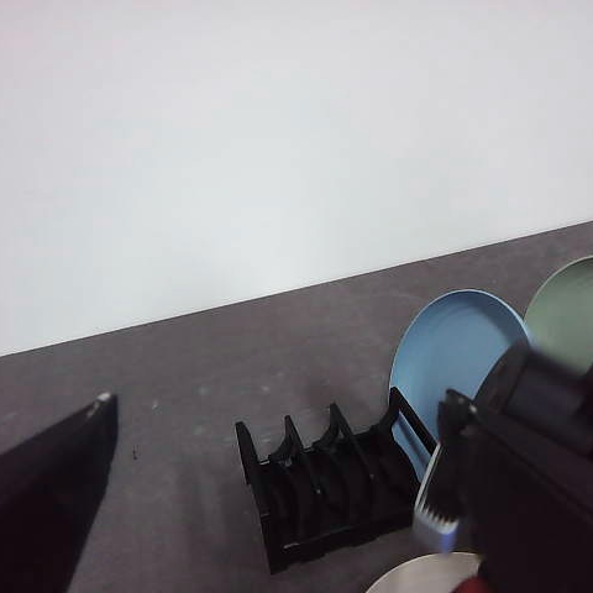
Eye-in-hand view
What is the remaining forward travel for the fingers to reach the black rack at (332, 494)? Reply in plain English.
The approach-axis offset between the TCP and the black rack at (332, 494) is 33.0 centimeters.
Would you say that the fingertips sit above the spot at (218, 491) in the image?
Yes.
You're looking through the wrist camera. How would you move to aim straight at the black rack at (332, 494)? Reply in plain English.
The planar move that aligns the end effector with the black rack at (332, 494) is 5.2 centimeters to the right and 30.0 centimeters down.
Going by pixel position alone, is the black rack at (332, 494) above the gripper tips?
No.
